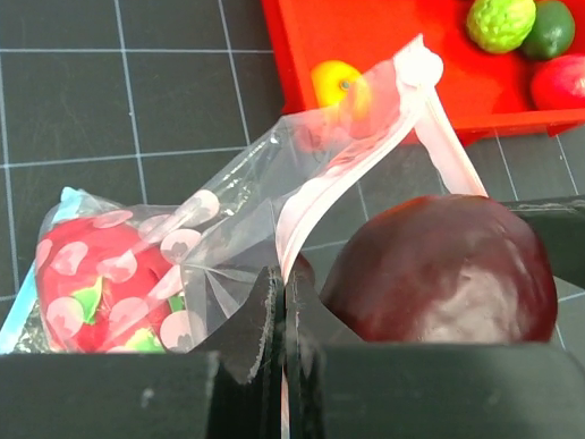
the depth at point (141, 149)? Answer: 40.4 centimeters
Where along the depth axis is point (492, 337), counting from the camera? Answer: 12.4 centimeters
whats closer to the camera point (168, 193) or point (458, 174) Answer: point (458, 174)
Estimate the distance from the camera to point (369, 39). Answer: 51.9 centimeters
Depth of point (42, 209) from the viewer? Answer: 36.4 centimeters
